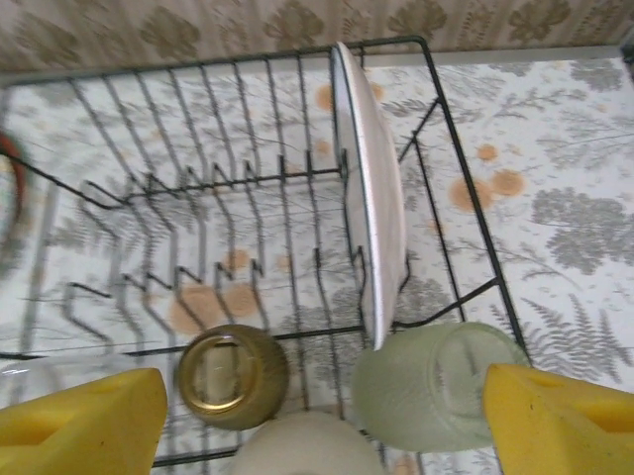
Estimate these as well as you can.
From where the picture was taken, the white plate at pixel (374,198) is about 17 cm away.
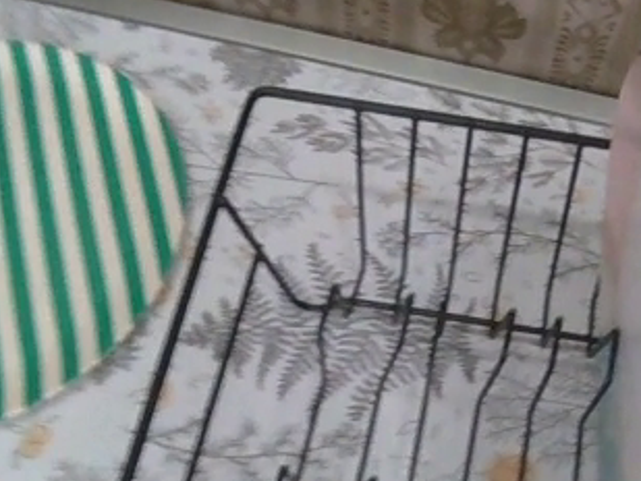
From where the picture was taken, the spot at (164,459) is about 41 cm away.
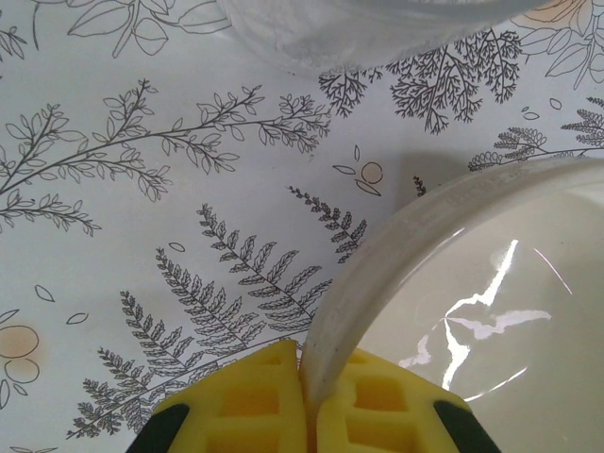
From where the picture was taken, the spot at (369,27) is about 12 cm away.
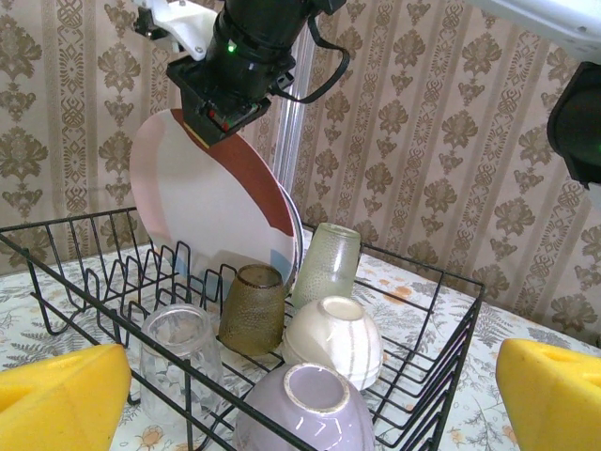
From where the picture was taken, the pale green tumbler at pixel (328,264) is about 47 cm away.
